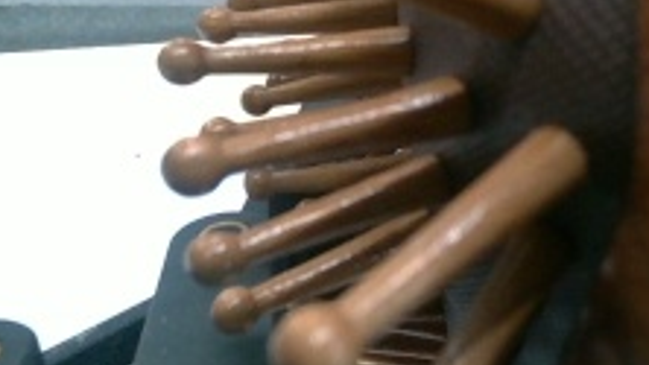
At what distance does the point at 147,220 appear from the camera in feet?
0.886

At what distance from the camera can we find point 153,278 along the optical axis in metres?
0.252

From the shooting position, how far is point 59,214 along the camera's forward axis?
26.2cm

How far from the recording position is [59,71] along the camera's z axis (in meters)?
0.337

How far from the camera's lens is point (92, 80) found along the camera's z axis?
0.337 metres

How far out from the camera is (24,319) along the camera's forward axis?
23.1 centimetres

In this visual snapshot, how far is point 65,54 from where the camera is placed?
1.149 feet

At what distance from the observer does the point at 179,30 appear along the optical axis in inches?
59.18

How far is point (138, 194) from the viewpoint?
27.9cm
